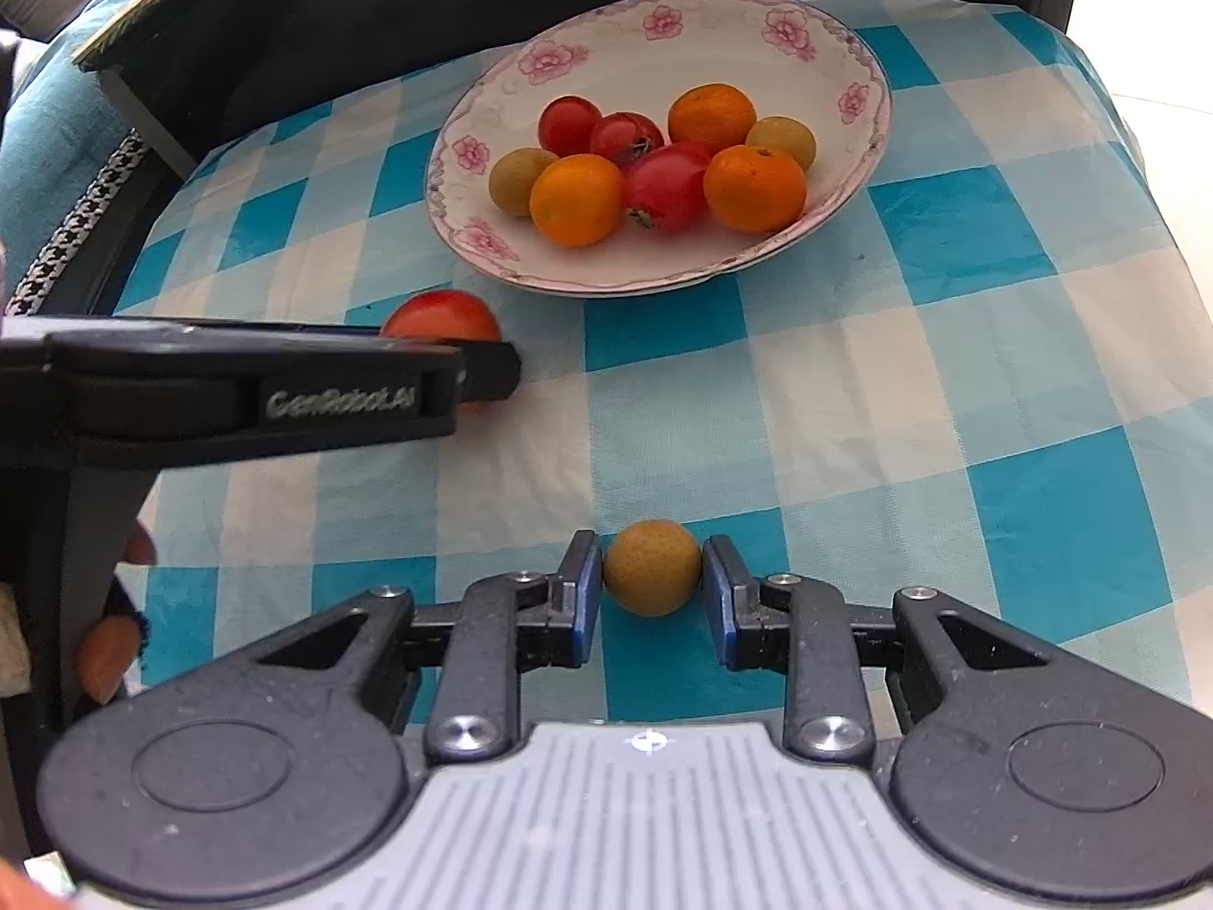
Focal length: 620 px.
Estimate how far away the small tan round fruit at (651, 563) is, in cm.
14.2
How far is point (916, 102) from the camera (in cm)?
22.6
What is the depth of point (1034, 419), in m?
0.160
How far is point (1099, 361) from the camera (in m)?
0.159
